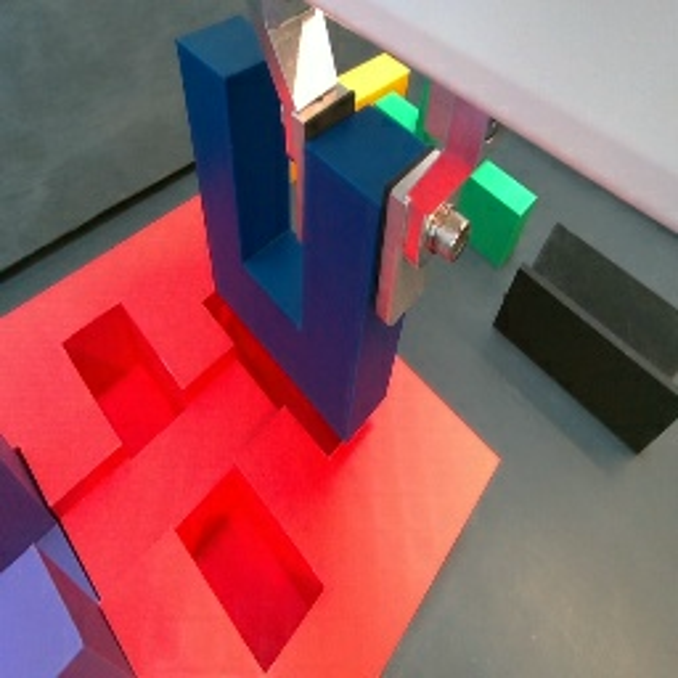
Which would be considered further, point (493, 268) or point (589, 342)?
point (493, 268)

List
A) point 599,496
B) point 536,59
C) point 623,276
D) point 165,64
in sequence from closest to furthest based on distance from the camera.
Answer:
point 536,59 → point 599,496 → point 623,276 → point 165,64

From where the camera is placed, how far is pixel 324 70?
12.7cm

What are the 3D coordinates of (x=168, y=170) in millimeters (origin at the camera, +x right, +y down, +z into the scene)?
(-146, -115, 370)

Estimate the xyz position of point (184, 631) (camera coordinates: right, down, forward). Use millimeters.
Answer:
(-58, 86, 163)

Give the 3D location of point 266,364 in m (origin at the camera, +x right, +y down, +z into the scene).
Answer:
(-0.042, 0.011, 0.272)

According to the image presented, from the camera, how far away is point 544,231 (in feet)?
1.307

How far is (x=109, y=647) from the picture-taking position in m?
0.140

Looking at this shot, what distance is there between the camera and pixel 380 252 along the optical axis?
4.98 inches

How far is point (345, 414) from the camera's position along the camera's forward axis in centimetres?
17.2

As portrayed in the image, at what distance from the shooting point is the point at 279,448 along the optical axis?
0.204 meters

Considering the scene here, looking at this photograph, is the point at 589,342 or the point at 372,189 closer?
the point at 372,189

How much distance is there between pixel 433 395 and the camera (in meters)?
0.228

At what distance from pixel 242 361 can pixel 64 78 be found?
224mm

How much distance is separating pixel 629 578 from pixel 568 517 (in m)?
0.039

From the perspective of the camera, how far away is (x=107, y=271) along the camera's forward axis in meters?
0.247

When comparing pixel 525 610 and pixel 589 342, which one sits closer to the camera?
pixel 525 610

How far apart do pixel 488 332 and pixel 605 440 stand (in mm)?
98

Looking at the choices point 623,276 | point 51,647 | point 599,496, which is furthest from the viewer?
point 623,276

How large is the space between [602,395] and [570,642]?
12.9cm

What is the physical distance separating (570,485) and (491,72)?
261 mm

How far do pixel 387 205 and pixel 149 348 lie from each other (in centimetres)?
16.5

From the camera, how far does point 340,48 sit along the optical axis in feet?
1.589
